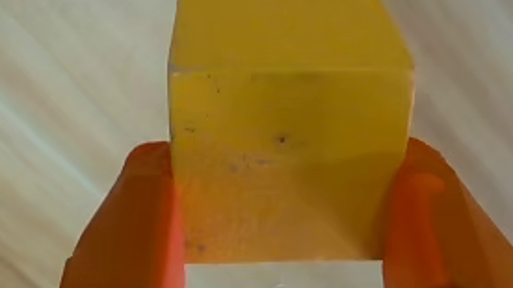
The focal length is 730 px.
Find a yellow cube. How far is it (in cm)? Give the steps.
Location: (290, 75)
Edge pixels: (171, 121), (409, 121)
Size in the image = 409 - 171 = 238 px
True size ≈ 4.0 cm
Depth = focal length · true size / size in the image = 730 · 4.0 / 238 = 12.3 cm
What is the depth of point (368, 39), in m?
0.126
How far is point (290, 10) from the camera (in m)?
0.136
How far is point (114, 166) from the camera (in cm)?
27.5
